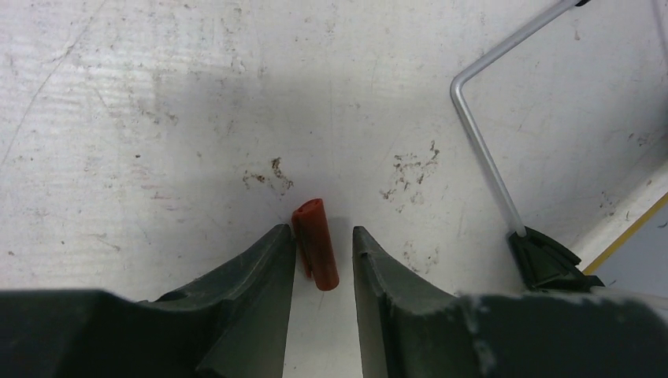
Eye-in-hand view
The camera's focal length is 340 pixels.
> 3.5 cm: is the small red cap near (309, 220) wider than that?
nope
